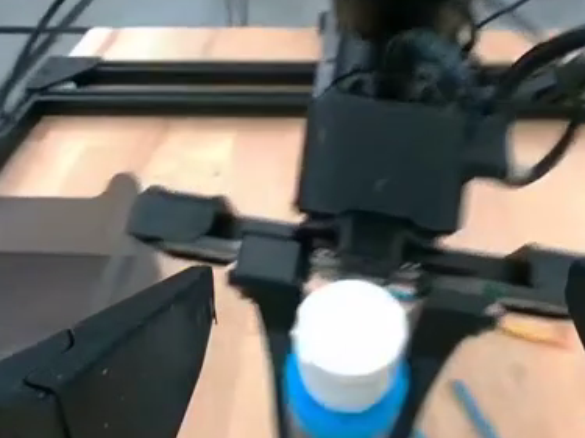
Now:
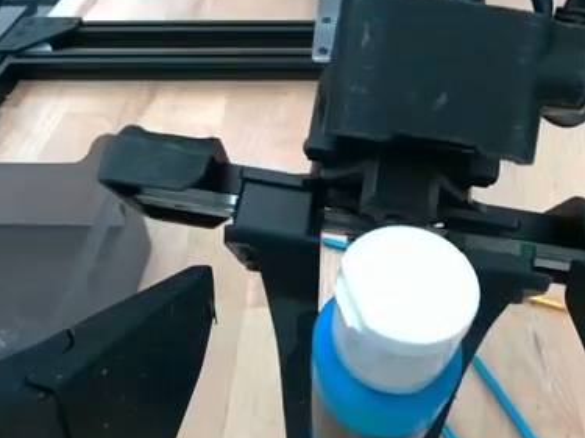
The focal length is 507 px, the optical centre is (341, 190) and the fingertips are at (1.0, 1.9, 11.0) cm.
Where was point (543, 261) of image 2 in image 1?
[505, 298]
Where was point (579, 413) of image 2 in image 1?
out of view
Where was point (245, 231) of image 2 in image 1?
[246, 276]
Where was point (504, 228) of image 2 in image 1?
[470, 273]
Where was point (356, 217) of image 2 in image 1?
[341, 262]
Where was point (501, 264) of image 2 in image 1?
[454, 304]
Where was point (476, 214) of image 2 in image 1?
[440, 258]
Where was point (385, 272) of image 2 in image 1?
[332, 319]
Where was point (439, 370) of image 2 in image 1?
[381, 394]
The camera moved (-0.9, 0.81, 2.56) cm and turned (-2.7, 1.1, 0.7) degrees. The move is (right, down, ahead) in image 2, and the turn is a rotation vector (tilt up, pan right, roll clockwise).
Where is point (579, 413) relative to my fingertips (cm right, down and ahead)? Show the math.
In image 1: out of view, so can't triangulate
Estimated depth ≈ 26.4 cm
Right of the camera ≈ 12.6 cm
Down from the camera ≈ 11.8 cm
Offset = (right, down, depth) - fingertips = (12.6, 11.8, 26.4) - (1.0, 1.9, 11.0) = (11.6, 9.9, 15.4) cm
Between the fingers? no
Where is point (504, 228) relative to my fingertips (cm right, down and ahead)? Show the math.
In image 1: (470, 273)
Lens distortion: small
Corrected for the turn = (470, 273) rotated by (2.7, -1.1, -0.7) degrees = (460, 247)
Disparity in x = 460 - 504 = -44 px
Pixels from centre = 460 - 341 = 119 px
Depth = (focal length × move right - pixels from centre × move ahead) / disparity = (507 × (-0.9) - 119 × 2.56) / (-44) = (-456.3 - 304.64) / (-44) = -760.94 / (-44) = 17.3 cm
Right of the camera = (x - centre x) × depth / focal length = (504 - 341) × 17.3 / 507 = 5.6 cm
Down from the camera = (y - centre y) × depth / focal length = (228 - 190) × 17.3 / 507 = 1.3 cm
Offset = (right, down, depth) - fingertips = (5.6, 1.3, 17.3) - (1.0, 1.9, 11.0) = (4.6, -0.6, 6.3) cm
Between the fingers? no
